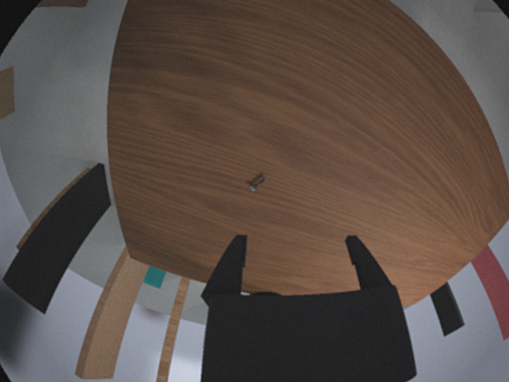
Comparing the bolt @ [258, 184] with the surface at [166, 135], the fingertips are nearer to the bolt @ [258, 184].
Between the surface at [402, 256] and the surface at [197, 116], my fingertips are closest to the surface at [197, 116].
